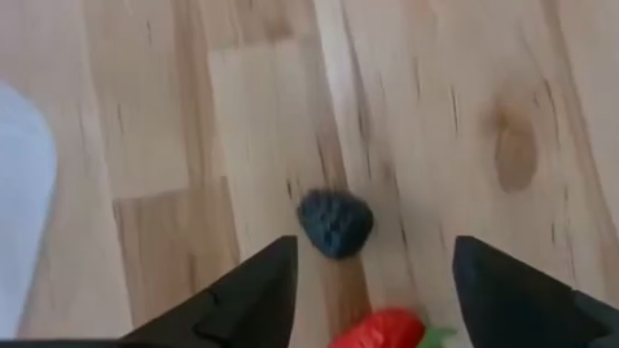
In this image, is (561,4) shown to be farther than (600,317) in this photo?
Yes

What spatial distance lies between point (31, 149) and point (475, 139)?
0.171m

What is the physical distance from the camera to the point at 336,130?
0.535ft

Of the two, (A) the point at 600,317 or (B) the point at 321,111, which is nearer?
(A) the point at 600,317

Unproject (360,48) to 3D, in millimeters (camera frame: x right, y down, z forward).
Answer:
(20, -49, 166)

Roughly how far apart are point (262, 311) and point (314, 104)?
10.5 cm

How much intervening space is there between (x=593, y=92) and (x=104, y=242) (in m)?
0.200

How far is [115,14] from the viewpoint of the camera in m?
0.172

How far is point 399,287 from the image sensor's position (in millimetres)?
156

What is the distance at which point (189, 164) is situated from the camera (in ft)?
0.541

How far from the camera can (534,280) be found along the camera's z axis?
75 mm

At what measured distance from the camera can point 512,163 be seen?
0.158 m

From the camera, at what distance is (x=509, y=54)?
162 millimetres

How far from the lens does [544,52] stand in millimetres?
161

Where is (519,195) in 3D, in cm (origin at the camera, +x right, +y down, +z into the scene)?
(8.2, 0.9, 15.7)

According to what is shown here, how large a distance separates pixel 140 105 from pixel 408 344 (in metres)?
0.133

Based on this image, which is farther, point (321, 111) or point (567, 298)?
point (321, 111)

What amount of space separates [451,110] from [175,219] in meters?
0.114

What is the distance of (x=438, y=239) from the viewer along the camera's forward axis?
157mm

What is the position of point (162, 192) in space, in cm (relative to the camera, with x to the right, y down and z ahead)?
(-5.5, 0.7, 16.4)

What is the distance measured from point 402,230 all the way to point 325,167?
0.038 metres
